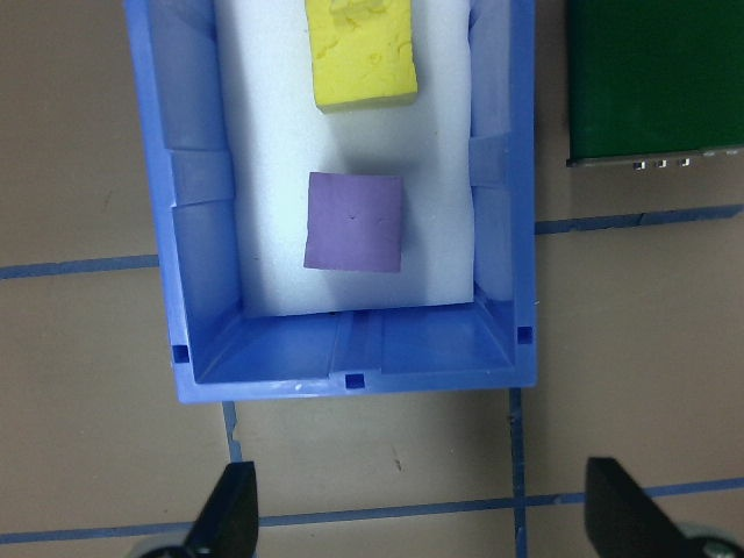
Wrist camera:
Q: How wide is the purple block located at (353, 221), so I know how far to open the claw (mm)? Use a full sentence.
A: The span of the purple block located at (353, 221) from edge to edge is 59 millimetres.
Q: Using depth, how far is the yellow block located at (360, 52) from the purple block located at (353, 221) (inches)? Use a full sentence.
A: The 3D distance between the yellow block located at (360, 52) and the purple block located at (353, 221) comes to 3.9 inches.
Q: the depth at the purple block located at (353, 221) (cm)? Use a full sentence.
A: The purple block located at (353, 221) sits 33.6 centimetres from the camera.
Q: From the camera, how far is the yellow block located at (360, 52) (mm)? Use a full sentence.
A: The estimated depth of the yellow block located at (360, 52) from the camera is 311 millimetres.
